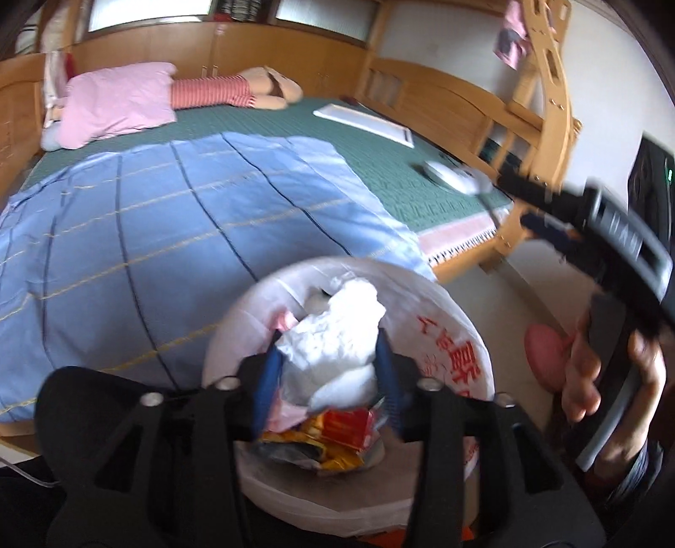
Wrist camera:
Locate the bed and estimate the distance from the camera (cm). (380, 169), 76.1 centimetres
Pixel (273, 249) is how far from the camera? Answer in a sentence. The depth of pixel (273, 249) is 40.0 centimetres.
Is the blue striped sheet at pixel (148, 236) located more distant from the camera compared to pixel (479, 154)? No.
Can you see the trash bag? Yes.
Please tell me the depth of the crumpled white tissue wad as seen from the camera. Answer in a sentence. The depth of the crumpled white tissue wad is 10.7 centimetres.
